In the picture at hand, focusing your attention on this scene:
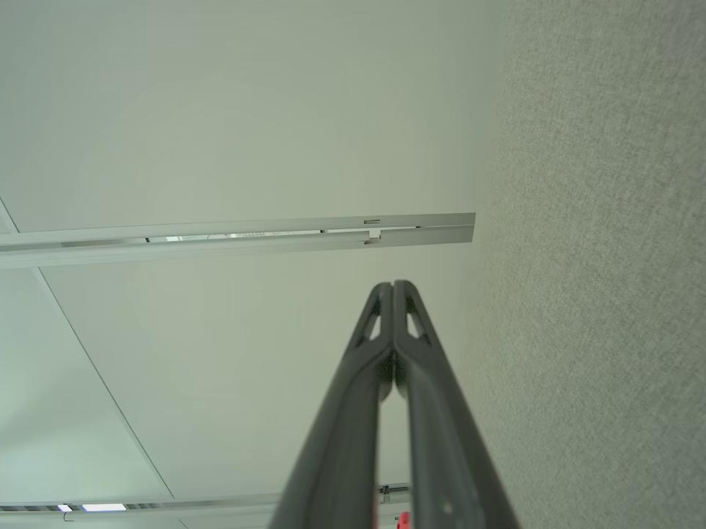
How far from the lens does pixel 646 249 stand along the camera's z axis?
0.15m

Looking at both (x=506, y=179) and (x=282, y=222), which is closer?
(x=506, y=179)

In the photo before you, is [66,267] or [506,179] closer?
[506,179]

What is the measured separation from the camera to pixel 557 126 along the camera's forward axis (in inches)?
8.79

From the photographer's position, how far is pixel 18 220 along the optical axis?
0.83 metres

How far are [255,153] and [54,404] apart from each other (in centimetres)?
94.6

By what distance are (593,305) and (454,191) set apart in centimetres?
60.4

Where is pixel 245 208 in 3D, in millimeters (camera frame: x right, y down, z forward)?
(-228, -120, 794)

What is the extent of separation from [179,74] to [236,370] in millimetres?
702

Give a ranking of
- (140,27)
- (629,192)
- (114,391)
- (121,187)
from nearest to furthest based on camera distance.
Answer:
(629,192)
(140,27)
(121,187)
(114,391)

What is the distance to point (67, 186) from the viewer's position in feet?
2.59

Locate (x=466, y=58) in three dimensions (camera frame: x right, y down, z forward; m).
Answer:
(0.204, -0.371, 0.634)

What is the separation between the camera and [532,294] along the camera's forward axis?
25.9 centimetres

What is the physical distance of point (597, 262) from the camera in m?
0.18

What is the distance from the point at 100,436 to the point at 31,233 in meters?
0.65

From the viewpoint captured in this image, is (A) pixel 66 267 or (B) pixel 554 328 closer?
(B) pixel 554 328

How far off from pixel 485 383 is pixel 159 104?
73.4 cm

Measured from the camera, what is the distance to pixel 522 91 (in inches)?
10.93

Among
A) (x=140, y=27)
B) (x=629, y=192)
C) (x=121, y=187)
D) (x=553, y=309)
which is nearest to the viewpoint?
(x=629, y=192)

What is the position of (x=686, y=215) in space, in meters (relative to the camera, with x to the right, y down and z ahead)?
(0.132, -0.019, 0.131)

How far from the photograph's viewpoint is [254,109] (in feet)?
2.28

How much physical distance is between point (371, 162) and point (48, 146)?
650mm

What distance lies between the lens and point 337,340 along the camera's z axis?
0.94 meters
